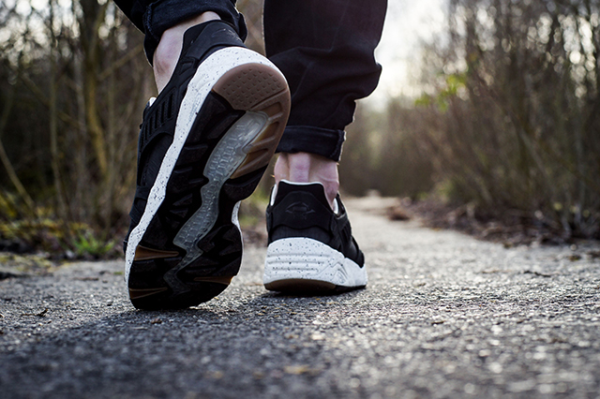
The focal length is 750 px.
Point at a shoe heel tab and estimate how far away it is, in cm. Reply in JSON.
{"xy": [209, 37], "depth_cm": 72.9}
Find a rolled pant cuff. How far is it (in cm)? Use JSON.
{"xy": [312, 141], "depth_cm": 88.5}
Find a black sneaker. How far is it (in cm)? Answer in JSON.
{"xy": [200, 168], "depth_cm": 70.6}
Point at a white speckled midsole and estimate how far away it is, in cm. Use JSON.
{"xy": [185, 127], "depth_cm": 70.1}
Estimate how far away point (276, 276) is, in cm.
84.3
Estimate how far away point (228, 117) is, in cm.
70.6
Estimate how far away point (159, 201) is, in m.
0.71
